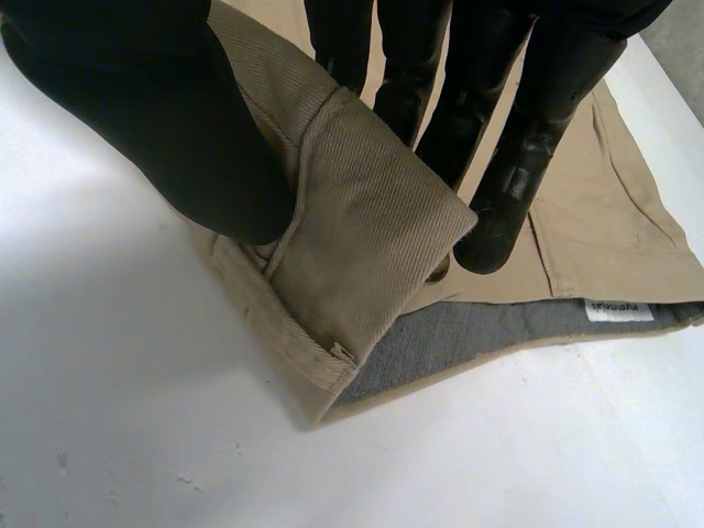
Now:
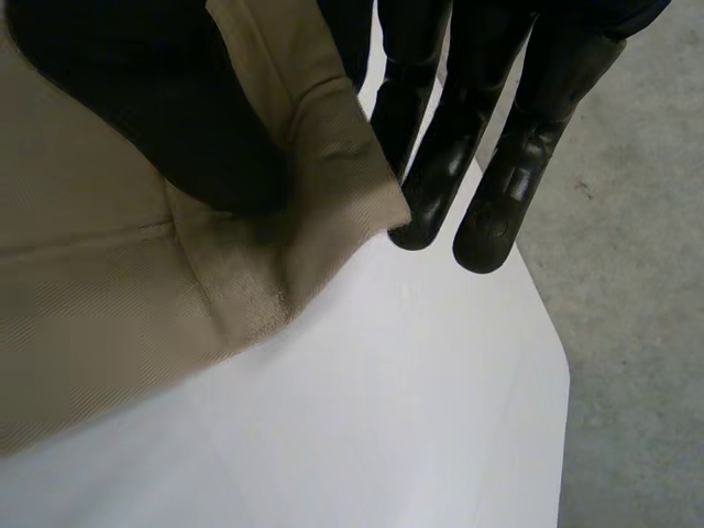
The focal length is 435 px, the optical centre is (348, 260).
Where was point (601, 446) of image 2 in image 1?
out of view
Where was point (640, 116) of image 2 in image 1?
out of view
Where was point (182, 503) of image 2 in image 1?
[632, 488]
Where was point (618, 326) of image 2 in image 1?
out of view
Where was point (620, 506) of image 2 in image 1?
out of view
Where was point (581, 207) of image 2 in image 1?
out of view
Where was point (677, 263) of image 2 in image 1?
out of view
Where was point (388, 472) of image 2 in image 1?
out of view
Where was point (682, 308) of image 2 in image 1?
out of view
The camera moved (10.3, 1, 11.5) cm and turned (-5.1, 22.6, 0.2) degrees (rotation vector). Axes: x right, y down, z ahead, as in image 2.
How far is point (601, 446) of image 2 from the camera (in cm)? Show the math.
In image 1: out of view, so can't triangulate
Depth by eye: about 66.1 cm
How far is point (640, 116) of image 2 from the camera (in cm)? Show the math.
In image 1: out of view, so can't triangulate
Depth by eye: about 50.6 cm
